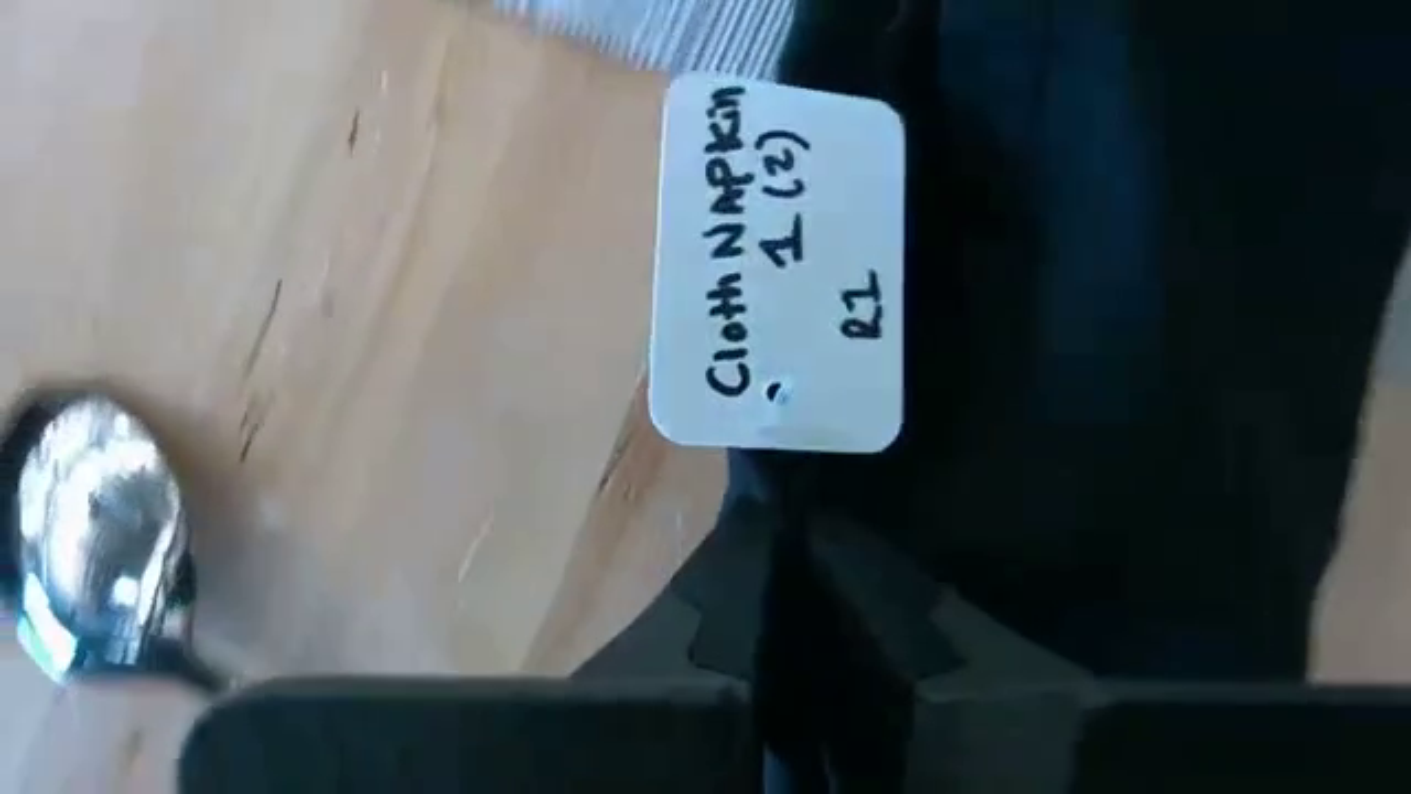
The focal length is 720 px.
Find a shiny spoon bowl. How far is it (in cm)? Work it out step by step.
Location: (104, 594)
Opposite edges: (62, 400), (125, 673)
Apparent size = √((125 - 62)² + (673 - 400)²) = 280 px
True size ≈ 5.6 cm
Depth = focal length · true size / apparent size = 720 · 5.6 / 280 = 14.4 cm
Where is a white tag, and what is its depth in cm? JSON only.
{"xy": [781, 212], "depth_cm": 9.7}
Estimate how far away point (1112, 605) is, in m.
0.135
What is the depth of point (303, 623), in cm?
14.7
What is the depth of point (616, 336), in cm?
14.4
